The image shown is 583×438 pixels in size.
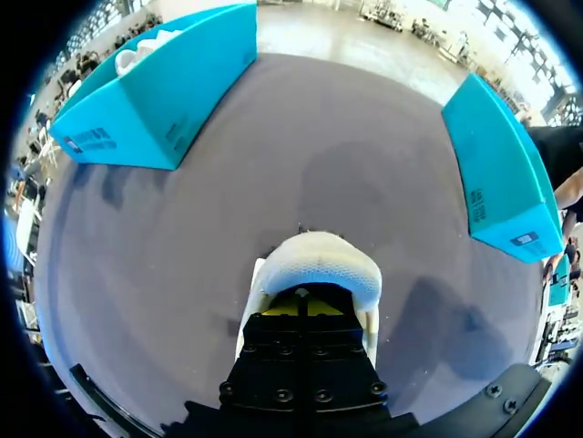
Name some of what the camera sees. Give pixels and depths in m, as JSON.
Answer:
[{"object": "white shoe", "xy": [315, 261], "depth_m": 0.068}]

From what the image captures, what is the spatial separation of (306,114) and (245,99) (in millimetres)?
97

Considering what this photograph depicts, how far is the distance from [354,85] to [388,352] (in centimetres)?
40.2

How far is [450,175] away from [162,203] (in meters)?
0.404

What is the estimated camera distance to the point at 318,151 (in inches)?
8.35

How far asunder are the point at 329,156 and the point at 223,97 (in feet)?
0.635

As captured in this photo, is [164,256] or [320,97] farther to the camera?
[320,97]

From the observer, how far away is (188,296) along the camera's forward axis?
0.152 metres

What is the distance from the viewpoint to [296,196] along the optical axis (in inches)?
7.59

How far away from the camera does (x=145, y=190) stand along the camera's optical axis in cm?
17.5

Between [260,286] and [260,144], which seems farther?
[260,144]

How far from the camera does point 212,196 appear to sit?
0.183 metres

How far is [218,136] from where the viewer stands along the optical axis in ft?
0.674

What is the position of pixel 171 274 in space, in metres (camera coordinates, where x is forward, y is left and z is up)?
(0.155, 0.134, -0.050)

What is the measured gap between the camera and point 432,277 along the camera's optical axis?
184mm

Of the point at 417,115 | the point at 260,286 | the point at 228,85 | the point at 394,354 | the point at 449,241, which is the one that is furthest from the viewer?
the point at 417,115

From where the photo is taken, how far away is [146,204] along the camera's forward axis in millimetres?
171

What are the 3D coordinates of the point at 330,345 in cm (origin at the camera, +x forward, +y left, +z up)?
(6.6, -1.0, -4.9)
